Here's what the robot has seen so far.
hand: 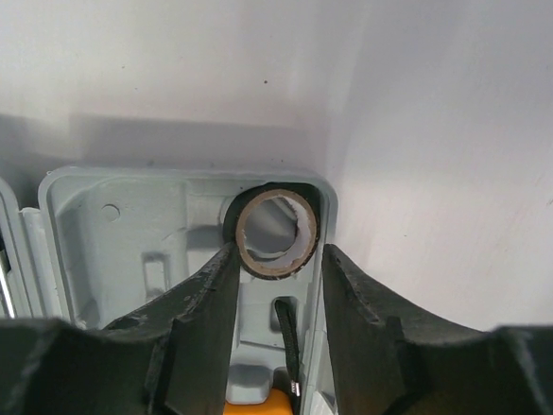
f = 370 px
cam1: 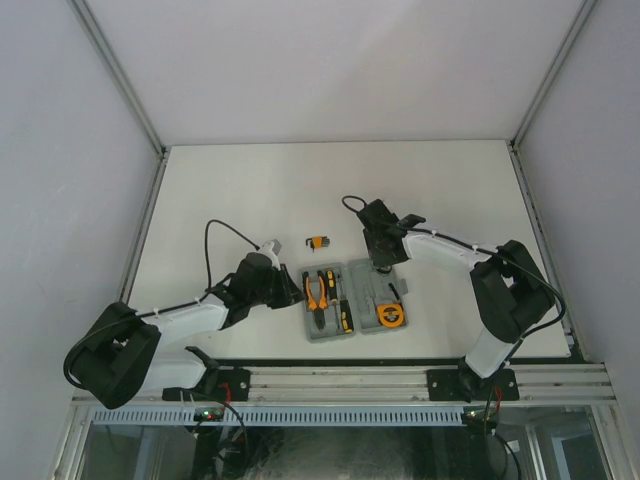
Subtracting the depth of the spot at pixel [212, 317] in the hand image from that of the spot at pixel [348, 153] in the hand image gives 9.0 centimeters.
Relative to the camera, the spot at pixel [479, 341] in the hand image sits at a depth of 3.8 centimeters.
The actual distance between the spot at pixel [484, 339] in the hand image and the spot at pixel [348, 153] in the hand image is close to 14.6 centimeters.
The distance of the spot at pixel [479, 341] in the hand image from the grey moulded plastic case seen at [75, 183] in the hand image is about 16.0 centimeters.
